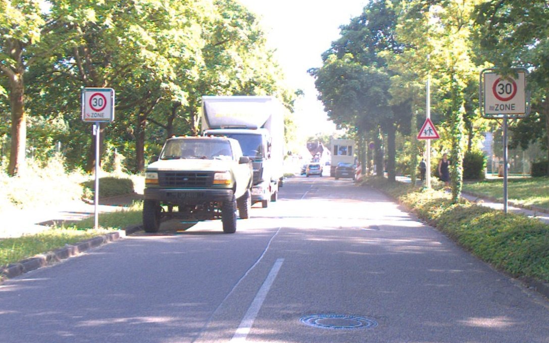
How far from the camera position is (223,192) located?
1746 cm

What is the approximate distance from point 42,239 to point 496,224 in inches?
334

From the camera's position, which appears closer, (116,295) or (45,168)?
(116,295)

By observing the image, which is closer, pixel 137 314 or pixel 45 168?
pixel 137 314

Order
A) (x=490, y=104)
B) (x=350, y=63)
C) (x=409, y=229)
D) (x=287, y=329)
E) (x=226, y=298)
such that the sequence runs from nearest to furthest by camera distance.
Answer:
(x=287, y=329), (x=226, y=298), (x=490, y=104), (x=409, y=229), (x=350, y=63)

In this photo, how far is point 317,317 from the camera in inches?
321

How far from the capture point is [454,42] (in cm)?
2262

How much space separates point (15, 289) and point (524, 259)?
23.0 feet

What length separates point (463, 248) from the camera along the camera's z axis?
50.7ft

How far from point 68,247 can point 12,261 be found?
74.1 inches

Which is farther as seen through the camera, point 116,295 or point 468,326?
point 116,295

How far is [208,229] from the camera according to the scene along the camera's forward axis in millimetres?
18567

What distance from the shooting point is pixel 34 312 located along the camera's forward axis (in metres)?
8.41

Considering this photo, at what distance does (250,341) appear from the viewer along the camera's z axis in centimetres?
703

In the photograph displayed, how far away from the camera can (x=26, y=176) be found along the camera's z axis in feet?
79.7

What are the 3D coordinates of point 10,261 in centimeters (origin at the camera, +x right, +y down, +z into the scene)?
(-372, 122, 1143)

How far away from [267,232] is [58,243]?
17.0 feet

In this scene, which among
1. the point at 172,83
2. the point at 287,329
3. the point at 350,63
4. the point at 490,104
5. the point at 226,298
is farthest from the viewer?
the point at 350,63

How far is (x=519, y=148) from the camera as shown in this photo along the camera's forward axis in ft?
219

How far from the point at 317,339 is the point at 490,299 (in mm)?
3359

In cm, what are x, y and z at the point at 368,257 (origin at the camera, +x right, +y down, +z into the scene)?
(156, 136, 1355)

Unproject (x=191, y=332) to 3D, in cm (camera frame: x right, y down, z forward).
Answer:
(-75, 137, 733)

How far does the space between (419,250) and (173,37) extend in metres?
10.8
